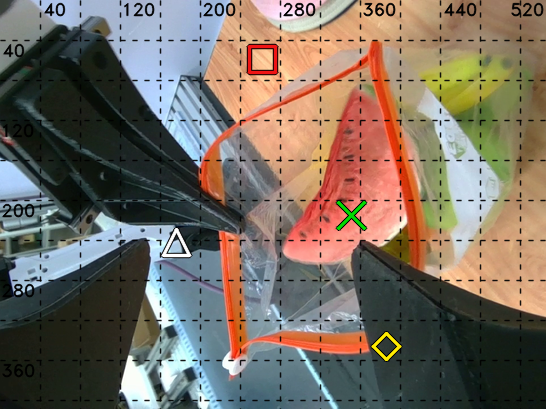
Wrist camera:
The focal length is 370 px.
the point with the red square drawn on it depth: 20.7 inches.
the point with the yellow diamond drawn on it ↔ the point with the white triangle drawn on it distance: 15.4 inches.
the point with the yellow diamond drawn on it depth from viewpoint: 4.4 inches.
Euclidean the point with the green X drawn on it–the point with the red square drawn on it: 15.1 inches.
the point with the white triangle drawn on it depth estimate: 18.4 inches.
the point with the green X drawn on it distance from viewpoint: 8.4 inches.
